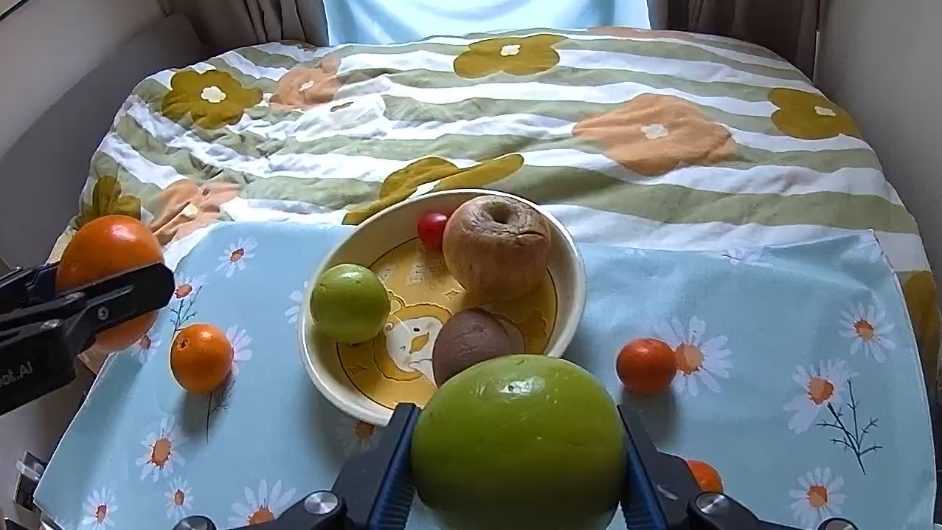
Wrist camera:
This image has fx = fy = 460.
- Which way would you flick the kiwi, left or right from the camera's view, to shrink its gap to the small orange located at column 202, row 357?
= left
- Would a rightward swipe starting at the wrinkled brown apple located at column 497, row 249, as seen by the camera, head toward the small orange located at column 202, row 357?
= no
- If the frame were rotated by two half-turns, where would the small green fruit located at column 351, row 304 sit relative to the wrinkled brown apple located at column 497, row 249, right or left?
= left
- Would the large green apple located at column 517, row 455 need a longer hook than the wrinkled brown apple located at column 497, row 249 to pull it in to the camera?
= no
- If you guide a person facing the camera toward the tangerine located at column 646, row 365 by clock directions, with 12 straight ahead, is it closer to 3 o'clock or 9 o'clock?
= 9 o'clock
- Would you be wrong to say the tangerine located at column 646, row 365 is in neither the centre nor the right of the picture?
= yes
